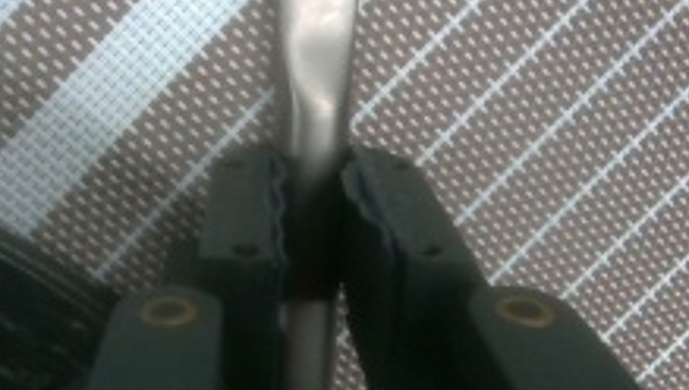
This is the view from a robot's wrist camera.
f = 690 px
Distance of the spot at pixel (x=259, y=303) from the lens? Answer: 7.0cm
How far is the spot at pixel (x=253, y=58) away from the spot at pixel (x=215, y=171)? Answer: 1.8cm
farther from camera: the spot at pixel (x=73, y=1) than the spot at pixel (x=149, y=341)? Return a boolean. Answer: True
I'd like the distance from the camera to the spot at pixel (x=253, y=58). Answer: 9.8cm
Estimate the distance from the camera to the spot at pixel (x=7, y=193). Answer: 9.5cm
From where this photo was taken, how far away is the spot at pixel (x=215, y=171)? Answer: 9.2cm
distance camera the spot at pixel (x=190, y=127) Answer: 10.0cm
